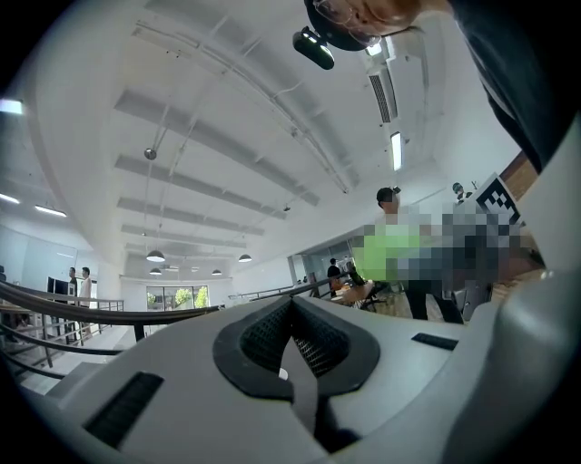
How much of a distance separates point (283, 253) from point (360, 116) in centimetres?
497.7

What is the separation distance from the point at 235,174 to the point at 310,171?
1.90m

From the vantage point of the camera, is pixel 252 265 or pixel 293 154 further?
pixel 252 265

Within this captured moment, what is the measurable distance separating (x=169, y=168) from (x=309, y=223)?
451.3 centimetres

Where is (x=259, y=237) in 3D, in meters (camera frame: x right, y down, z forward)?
(-1.583, 0.369, 6.584)

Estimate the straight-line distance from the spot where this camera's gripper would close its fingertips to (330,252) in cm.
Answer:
612.5

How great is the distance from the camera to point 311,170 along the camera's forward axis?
3358 mm

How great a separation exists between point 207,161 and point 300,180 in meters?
2.39

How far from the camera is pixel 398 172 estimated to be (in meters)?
3.35

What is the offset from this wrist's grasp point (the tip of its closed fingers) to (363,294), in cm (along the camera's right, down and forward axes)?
(88.4, 75.1, 138.6)

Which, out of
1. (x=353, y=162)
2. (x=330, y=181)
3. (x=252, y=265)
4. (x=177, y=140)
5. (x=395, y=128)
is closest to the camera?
(x=177, y=140)

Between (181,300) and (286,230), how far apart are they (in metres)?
5.81

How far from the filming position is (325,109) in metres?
1.78

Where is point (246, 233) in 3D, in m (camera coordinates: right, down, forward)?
(-1.908, 0.127, 5.638)

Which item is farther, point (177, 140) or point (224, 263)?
point (224, 263)

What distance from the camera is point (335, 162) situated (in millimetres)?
2860

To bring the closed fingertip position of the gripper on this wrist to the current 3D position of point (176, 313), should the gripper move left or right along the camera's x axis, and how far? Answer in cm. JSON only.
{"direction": "left", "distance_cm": 72.0}

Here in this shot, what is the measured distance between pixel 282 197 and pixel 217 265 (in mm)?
4966

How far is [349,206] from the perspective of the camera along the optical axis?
4220 millimetres

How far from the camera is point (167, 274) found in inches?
185.96

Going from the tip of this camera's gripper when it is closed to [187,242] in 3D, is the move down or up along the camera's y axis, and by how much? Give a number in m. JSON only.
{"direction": "down", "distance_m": 0.436}

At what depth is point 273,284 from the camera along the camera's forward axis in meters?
5.53

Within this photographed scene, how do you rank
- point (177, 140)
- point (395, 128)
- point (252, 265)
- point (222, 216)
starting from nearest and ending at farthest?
point (177, 140) → point (395, 128) → point (222, 216) → point (252, 265)

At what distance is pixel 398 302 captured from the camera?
2.45 m

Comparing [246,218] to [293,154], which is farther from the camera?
[246,218]

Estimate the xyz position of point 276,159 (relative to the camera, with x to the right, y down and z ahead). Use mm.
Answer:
(-337, -1590, 2835)

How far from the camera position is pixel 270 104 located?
1.49m
